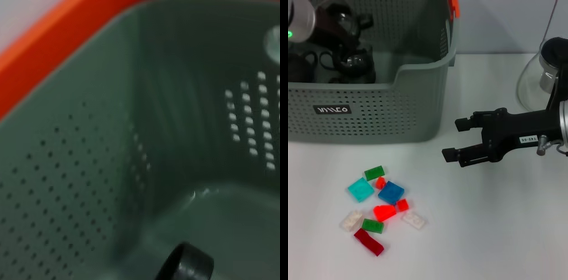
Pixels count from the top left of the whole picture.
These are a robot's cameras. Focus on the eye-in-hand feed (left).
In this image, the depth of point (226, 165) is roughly 373 mm.
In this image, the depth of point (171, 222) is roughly 382 mm.
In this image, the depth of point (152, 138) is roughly 338 mm.
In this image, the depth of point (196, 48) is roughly 295 mm.
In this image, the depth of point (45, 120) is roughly 267 mm.
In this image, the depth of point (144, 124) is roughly 327 mm.
